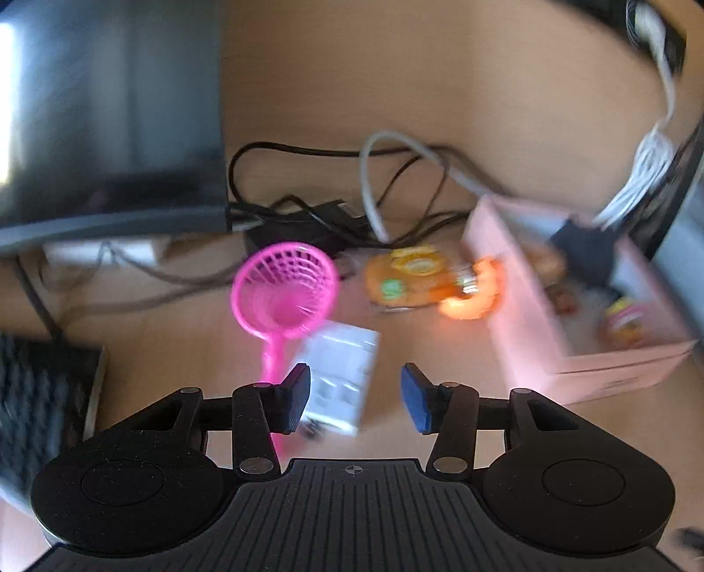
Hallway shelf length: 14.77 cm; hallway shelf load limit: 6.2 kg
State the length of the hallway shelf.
The hallway shelf is 14.77 cm long.
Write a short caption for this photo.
A pink plastic scoop, a snack pack and a pink box sit on a cluttered wooden desk.
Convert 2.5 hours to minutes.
150 minutes
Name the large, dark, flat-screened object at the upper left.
A monitor
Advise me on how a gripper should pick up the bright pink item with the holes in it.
Grip it gently by its handle.
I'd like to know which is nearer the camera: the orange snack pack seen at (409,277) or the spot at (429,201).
the orange snack pack seen at (409,277)
